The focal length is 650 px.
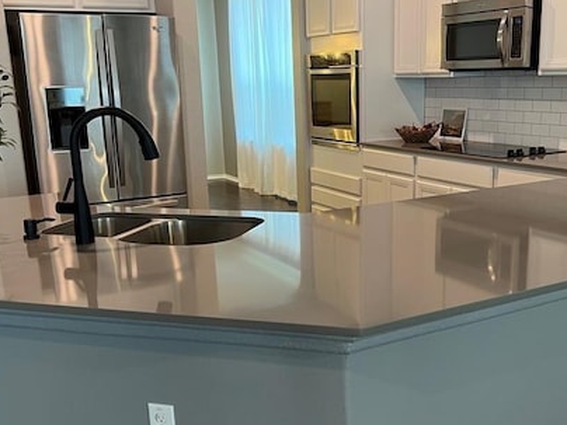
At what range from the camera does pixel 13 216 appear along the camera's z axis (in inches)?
106

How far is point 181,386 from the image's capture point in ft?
5.58

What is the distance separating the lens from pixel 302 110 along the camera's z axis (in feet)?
19.3

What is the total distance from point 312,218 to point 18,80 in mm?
2675

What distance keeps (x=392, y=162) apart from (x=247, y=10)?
4041mm

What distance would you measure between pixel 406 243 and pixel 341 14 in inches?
142

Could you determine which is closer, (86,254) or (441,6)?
(86,254)

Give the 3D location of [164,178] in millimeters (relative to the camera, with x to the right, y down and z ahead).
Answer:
(-823, -233, 4615)

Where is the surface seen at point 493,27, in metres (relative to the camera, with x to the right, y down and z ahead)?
(1.35, -1.19, 4.16)

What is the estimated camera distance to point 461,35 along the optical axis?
14.6 ft

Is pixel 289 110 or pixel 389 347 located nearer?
pixel 389 347

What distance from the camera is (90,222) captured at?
2.14 metres

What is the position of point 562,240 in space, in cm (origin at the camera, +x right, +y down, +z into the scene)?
(88, 9, 201)

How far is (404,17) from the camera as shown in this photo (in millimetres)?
5072

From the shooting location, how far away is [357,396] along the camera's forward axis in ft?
5.18

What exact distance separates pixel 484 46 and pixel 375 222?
7.89 feet

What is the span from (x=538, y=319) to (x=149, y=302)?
1.08 meters

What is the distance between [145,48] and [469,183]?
7.56ft

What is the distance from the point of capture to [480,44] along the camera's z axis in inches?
169

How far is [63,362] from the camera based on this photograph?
70.4 inches

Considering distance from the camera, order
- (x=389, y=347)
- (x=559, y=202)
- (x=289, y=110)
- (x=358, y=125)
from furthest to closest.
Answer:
(x=289, y=110)
(x=358, y=125)
(x=559, y=202)
(x=389, y=347)

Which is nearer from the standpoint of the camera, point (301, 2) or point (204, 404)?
point (204, 404)

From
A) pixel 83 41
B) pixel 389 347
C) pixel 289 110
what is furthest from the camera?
pixel 289 110
